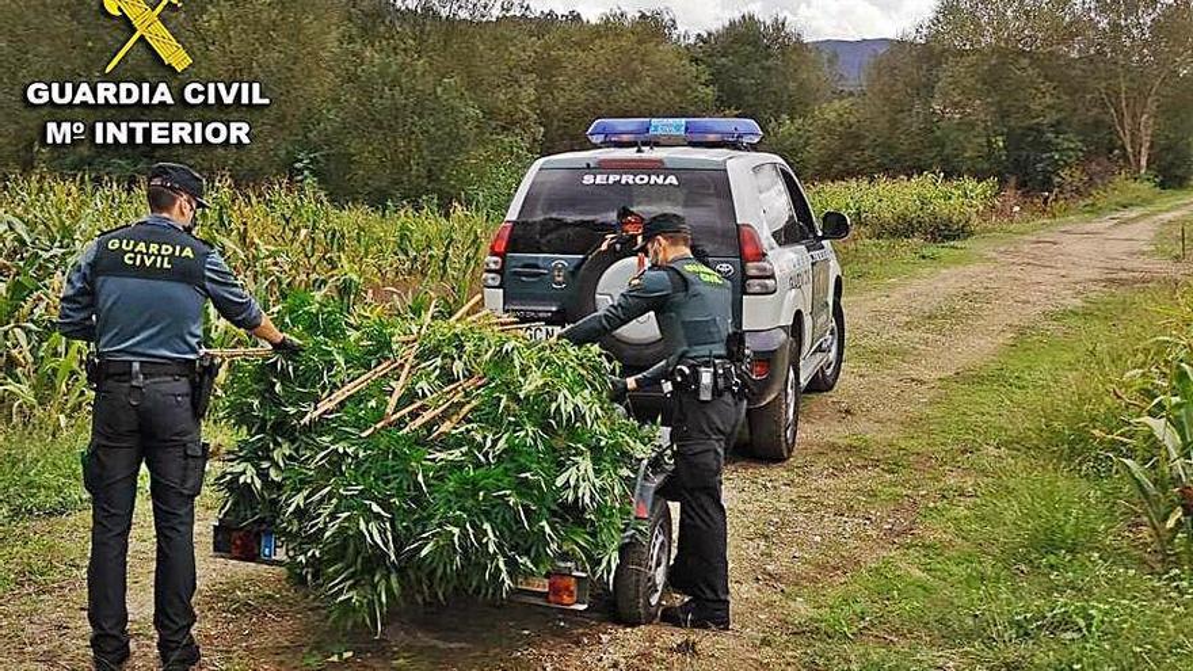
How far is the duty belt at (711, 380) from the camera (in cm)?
514.8
